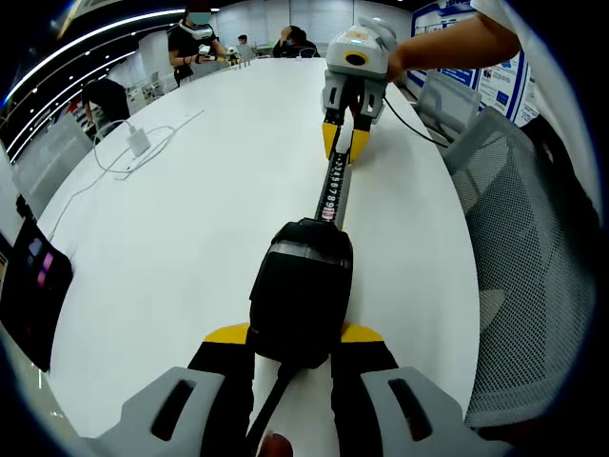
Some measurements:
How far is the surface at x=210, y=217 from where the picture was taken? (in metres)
0.212 metres
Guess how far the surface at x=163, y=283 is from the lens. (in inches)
6.5 inches
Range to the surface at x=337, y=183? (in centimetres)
23.0 centimetres
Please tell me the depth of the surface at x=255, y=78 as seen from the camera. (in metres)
0.645 metres
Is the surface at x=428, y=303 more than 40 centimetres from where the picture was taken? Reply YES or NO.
NO
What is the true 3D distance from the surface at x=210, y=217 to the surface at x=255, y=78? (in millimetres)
757 millimetres
